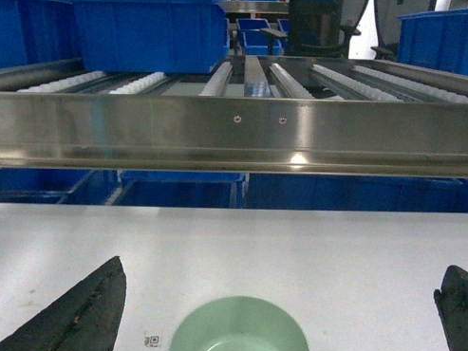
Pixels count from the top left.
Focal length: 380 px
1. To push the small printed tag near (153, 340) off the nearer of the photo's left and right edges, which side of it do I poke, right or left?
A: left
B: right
B
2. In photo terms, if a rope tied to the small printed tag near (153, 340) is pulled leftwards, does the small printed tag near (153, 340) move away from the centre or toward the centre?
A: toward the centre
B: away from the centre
B
